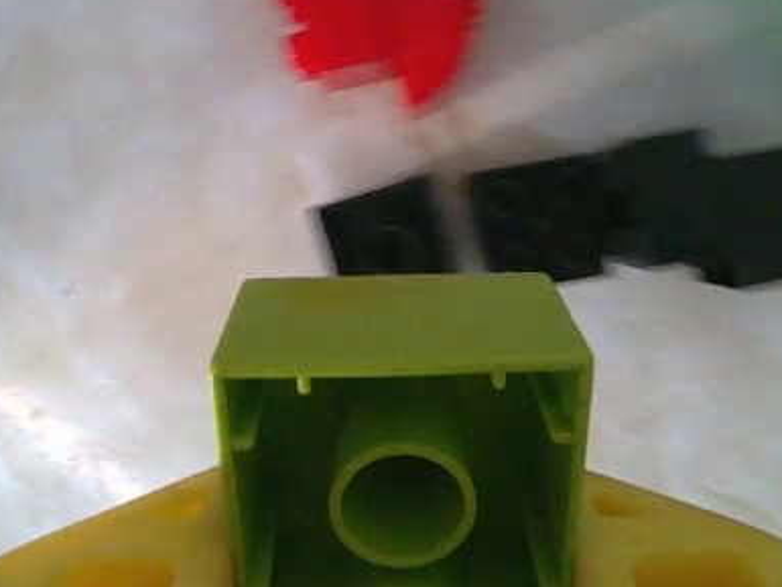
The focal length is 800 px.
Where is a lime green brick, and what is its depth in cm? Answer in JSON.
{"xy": [405, 413], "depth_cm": 7.3}
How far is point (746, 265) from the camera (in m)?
0.185
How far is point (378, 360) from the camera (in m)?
0.066
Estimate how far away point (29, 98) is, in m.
0.229
